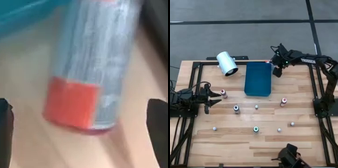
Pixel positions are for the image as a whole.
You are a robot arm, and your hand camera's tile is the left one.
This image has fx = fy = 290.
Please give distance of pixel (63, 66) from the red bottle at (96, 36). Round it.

About 2 centimetres.

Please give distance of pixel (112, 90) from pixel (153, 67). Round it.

About 5 centimetres.

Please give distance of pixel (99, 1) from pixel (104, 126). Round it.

About 6 centimetres.

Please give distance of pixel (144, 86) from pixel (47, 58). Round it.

About 6 centimetres.

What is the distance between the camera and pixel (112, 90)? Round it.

About 13 centimetres.

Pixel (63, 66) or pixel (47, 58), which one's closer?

Pixel (63, 66).

